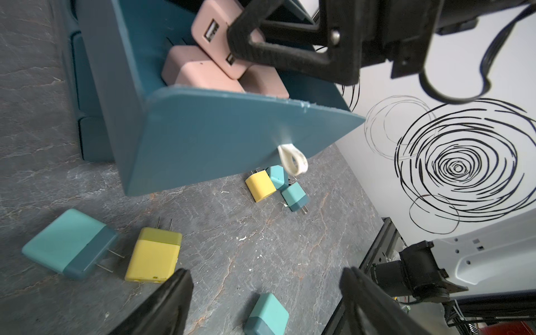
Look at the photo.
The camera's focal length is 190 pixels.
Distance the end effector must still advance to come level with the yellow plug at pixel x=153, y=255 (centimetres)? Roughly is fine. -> 7 centimetres ahead.
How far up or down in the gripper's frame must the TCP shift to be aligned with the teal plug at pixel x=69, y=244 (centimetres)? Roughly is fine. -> It's 3 centimetres down.
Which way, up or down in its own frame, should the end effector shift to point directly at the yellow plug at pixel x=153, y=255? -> Go down.
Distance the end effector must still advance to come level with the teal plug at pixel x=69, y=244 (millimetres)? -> Still 50 millimetres.
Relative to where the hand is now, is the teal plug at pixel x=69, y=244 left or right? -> Left, judging by the image.
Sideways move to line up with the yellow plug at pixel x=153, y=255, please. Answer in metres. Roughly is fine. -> Maybe 0.11 metres to the left.
